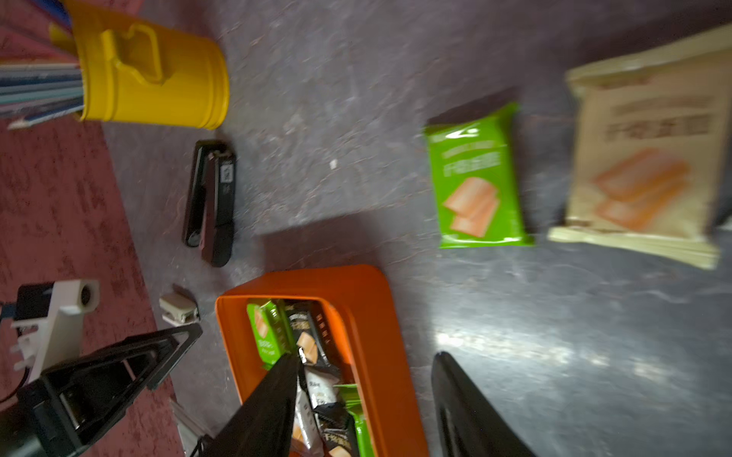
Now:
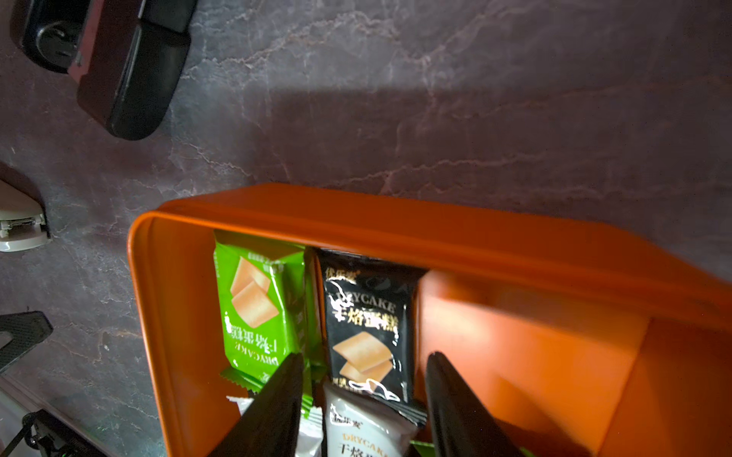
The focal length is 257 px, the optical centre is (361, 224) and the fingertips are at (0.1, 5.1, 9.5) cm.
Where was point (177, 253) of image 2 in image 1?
[233, 311]
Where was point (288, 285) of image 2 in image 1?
[269, 316]
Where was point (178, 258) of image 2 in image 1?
[234, 313]
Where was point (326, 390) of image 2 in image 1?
[304, 369]
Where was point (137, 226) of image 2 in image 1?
[217, 302]
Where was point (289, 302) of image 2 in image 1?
[272, 323]
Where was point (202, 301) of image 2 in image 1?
[246, 331]
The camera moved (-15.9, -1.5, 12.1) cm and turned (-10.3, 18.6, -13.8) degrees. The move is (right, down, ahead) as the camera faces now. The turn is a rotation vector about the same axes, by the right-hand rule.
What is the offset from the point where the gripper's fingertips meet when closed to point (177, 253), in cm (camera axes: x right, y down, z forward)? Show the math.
In image 1: (233, 311)
Lens distortion: small
With the camera's turn undone = (233, 311) rotated by (10.3, -18.6, 13.8) degrees = (95, 227)
Shift in x = 95 − 177 = -82 px
Pixels from centre = 95 − 361 = -266 px
Depth = (focal length × move right − pixels from centre × move ahead) ÷ shift = (257 × (-15.9) − (-266) × 12.1) ÷ (-82) = (-4086.3 − (-3218.6)) ÷ (-82) = -867.7 ÷ (-82) = 10.6 cm
Right of the camera = (x − centre x) × depth ÷ focal length = (177 − 361) × 10.6 ÷ 257 = -7.6 cm
Down from the camera = (y − centre y) × depth ÷ focal length = (253 − 224) × 10.6 ÷ 257 = 1.2 cm
From the fingertips = (right, down, depth) − fingertips = (-7.6, 1.2, 10.6) − (0.1, 5.1, 9.5) = (-7.7, -3.9, 1.1) cm
If I closed now, would that point be between the fingertips? no
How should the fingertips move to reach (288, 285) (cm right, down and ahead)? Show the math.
In image 1: (269, 316)
Lens distortion: small
With the camera's turn undone = (269, 316) rotated by (10.3, -18.6, 13.8) degrees = (147, 241)
Shift in x = 147 − 288 = -141 px
Pixels from centre = 147 − 361 = -214 px
Depth = (focal length × move right − pixels from centre × move ahead) ÷ shift = (257 × (-15.9) − (-214) × 12.1) ÷ (-141) = (-4086.3 − (-2589.4)) ÷ (-141) = -1496.9 ÷ (-141) = 10.6 cm
Right of the camera = (x − centre x) × depth ÷ focal length = (288 − 361) × 10.6 ÷ 257 = -3.0 cm
Down from the camera = (y − centre y) × depth ÷ focal length = (285 − 224) × 10.6 ÷ 257 = 2.5 cm
From the fingertips = (right, down, depth) − fingertips = (-3.0, 2.5, 10.6) − (0.1, 5.1, 9.5) = (-3.1, -2.6, 1.1) cm
If I closed now, would that point be between the fingertips? no
